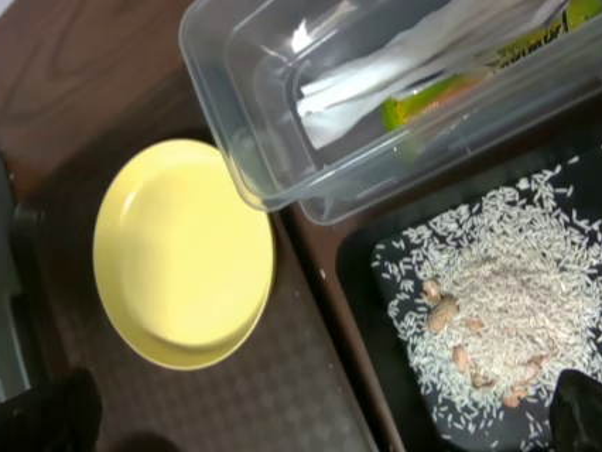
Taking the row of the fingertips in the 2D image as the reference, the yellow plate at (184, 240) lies above it.
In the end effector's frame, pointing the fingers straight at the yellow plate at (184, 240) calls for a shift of 11.6 cm left and 8.9 cm down.
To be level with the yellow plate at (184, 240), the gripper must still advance 27.9 cm.
